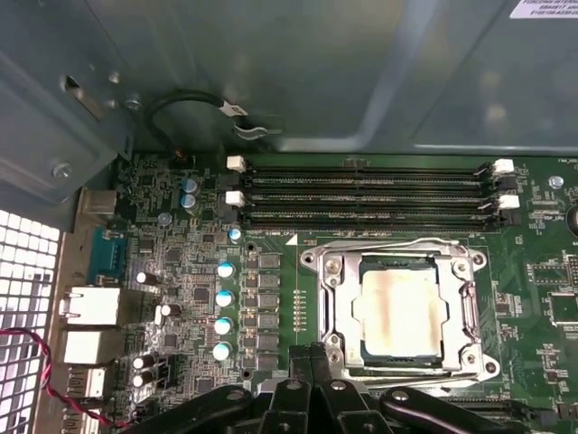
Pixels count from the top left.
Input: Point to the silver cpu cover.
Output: 336,299
